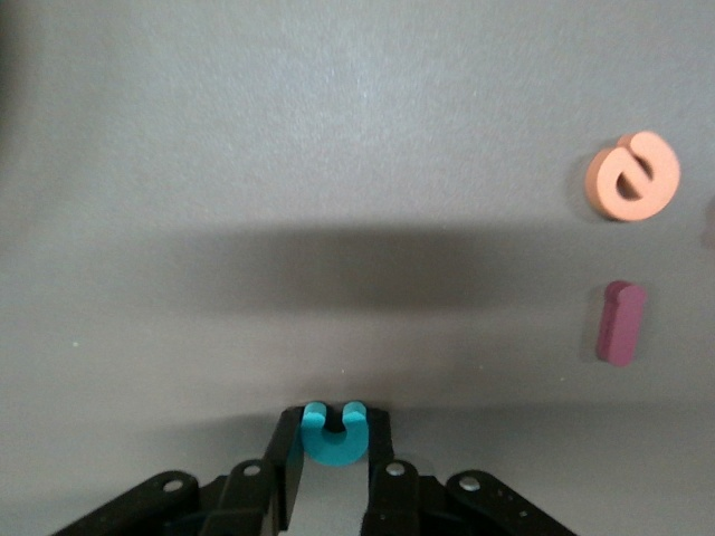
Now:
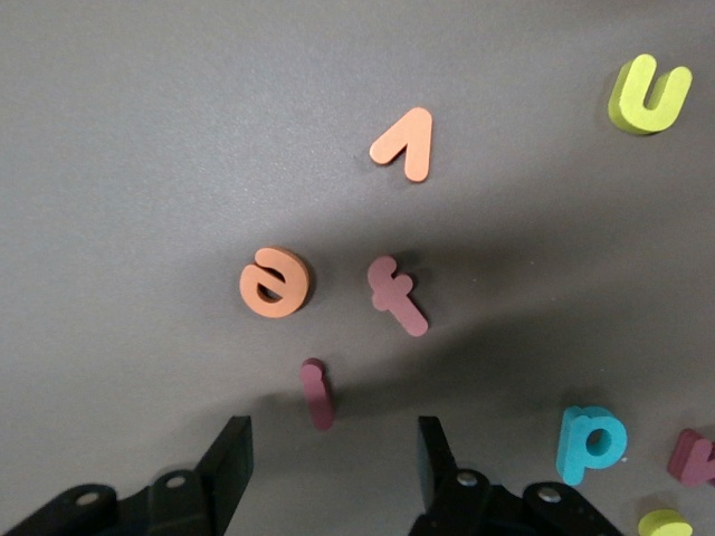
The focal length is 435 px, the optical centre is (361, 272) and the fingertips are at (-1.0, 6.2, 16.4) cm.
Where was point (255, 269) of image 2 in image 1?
[625, 155]
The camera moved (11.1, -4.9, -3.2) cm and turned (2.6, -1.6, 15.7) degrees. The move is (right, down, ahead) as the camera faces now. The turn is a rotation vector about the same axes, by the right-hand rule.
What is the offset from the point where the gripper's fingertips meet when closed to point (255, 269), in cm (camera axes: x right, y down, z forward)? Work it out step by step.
In image 1: (625, 155)
Lens distortion: small
With the camera's turn undone = (625, 155) rotated by (-2.6, 1.6, -15.7) degrees = (598, 106)
Shift in x = 598 - 255 = 343 px
Pixels from centre = 598 - 361 = 237 px
Depth = (focal length × move right - pixels from centre × move ahead) / shift = (435 × 11.1 - 237 × (-3.2)) / 343 = (4828.5 - (-758.4)) / 343 = 5586.9 / 343 = 16.3 cm
Right of the camera = (x - centre x) × depth / focal length = (255 - 361) × 16.3 / 435 = -4.0 cm
Down from the camera = (y - centre y) × depth / focal length = (269 - 272) × 16.3 / 435 = -0.1 cm
From the fingertips = (right, down, depth) - fingertips = (-4.0, -0.1, 16.3) - (-1.0, 6.2, 16.4) = (-3.0, -6.3, -0.1) cm
Between the fingers? no
